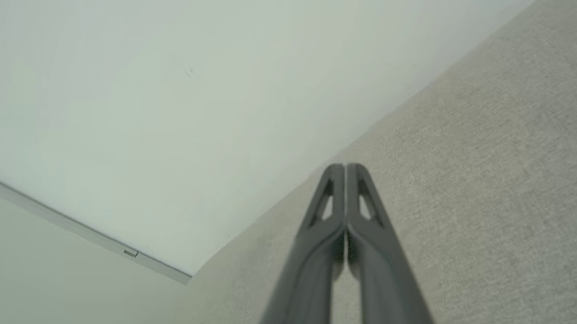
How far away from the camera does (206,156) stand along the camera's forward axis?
84.2cm

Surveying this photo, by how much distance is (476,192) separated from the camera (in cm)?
24.6

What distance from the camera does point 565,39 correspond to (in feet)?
0.862

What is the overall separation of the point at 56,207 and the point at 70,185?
0.451 ft

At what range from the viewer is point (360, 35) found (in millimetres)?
588

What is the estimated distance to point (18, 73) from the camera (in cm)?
81.1

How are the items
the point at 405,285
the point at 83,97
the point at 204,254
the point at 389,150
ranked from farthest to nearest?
1. the point at 204,254
2. the point at 83,97
3. the point at 389,150
4. the point at 405,285

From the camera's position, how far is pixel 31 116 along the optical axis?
880 millimetres

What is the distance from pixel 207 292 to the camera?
0.665m

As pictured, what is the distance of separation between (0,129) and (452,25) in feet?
3.449

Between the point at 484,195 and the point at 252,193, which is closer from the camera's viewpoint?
the point at 484,195

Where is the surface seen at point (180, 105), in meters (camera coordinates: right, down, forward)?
(-0.223, -0.119, 0.769)

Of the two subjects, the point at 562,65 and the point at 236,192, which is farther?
the point at 236,192

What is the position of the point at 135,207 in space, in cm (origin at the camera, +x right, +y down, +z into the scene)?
(-41.0, 12.4, 102.0)

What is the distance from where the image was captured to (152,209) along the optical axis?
1.008 metres

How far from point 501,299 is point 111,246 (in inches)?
45.91

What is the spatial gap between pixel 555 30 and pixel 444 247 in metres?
0.228

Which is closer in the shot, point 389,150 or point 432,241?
point 432,241

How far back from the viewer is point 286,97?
696 mm

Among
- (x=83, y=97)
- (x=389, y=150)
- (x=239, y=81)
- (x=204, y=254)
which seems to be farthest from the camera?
(x=204, y=254)

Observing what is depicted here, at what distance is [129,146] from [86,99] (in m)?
0.132

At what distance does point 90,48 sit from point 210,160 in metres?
0.321

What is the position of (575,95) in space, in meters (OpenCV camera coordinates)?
(0.205, -0.048, 0.222)
